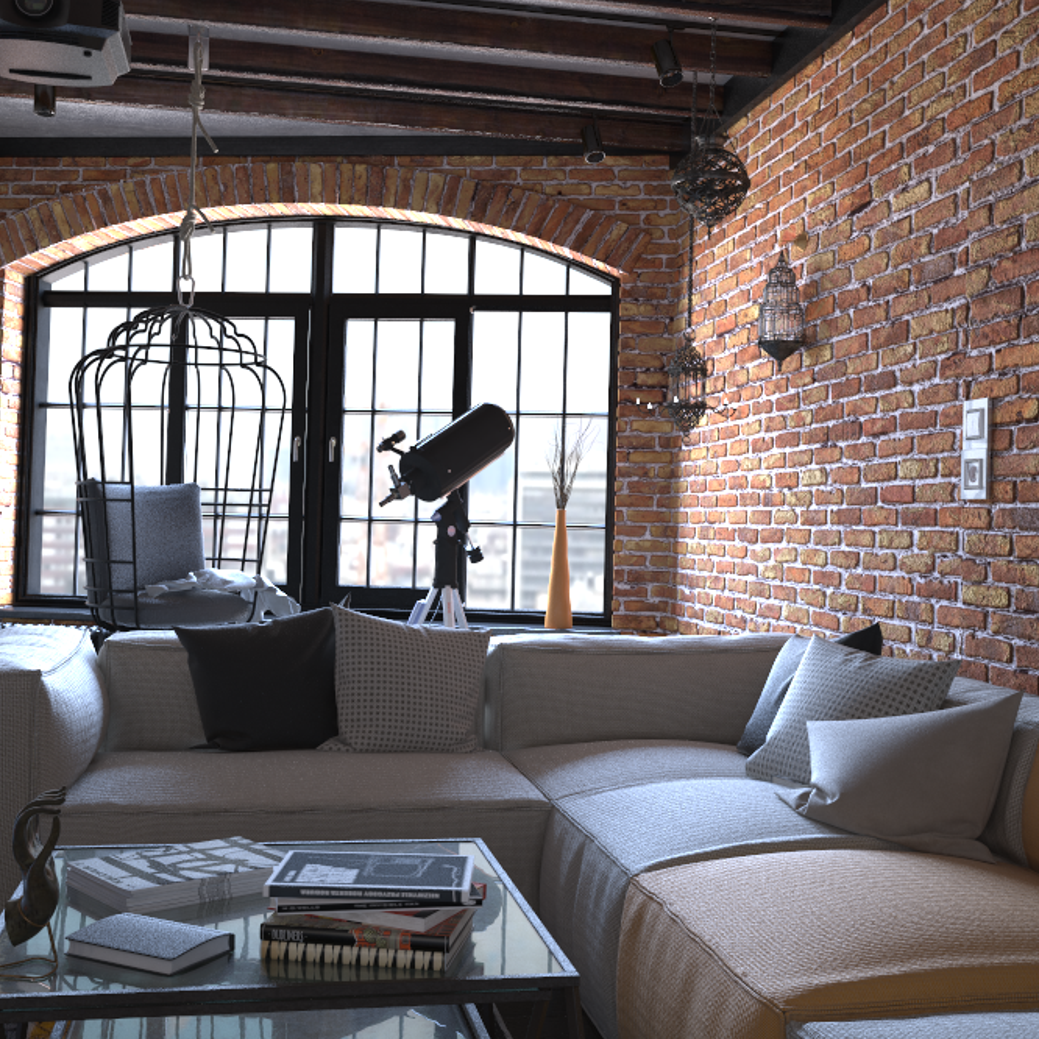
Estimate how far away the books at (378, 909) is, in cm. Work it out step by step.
Edge pixels: (272, 920), (482, 903)
Real span ~ 29.1 cm
Span in the image = sqrt((482 - 272)**2 + (920 - 903)**2) = 211 px
Focal length ~ 1380 px
Distance = focal length * real span / span in the image = 1380 * 29.1 / 211 = 190.3 cm
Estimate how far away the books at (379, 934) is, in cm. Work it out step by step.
Edge pixels: (260, 935), (470, 928)
Real span ~ 28.6 cm
Span in the image = sqrt((470 - 260)**2 + (935 - 928)**2) = 210 px
Distance = focal length * real span / span in the image = 1380 * 28.6 / 210 = 187.9 cm
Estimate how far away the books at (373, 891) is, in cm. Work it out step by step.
Edge pixels: (264, 885), (485, 889)
Real span ~ 30.1 cm
Span in the image = sqrt((485 - 264)**2 + (889 - 885)**2) = 221 px
Distance = focal length * real span / span in the image = 1380 * 30.1 / 221 = 188.0 cm
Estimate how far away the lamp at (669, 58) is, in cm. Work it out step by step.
Edge pixels: (660, 39), (673, 87)
Real span ~ 17.1 cm
Span in the image = sqrt((673 - 660)**2 + (87 - 39)**2) = 50 px
Distance = focal length * real span / span in the image = 1380 * 17.1 / 50 = 472.0 cm
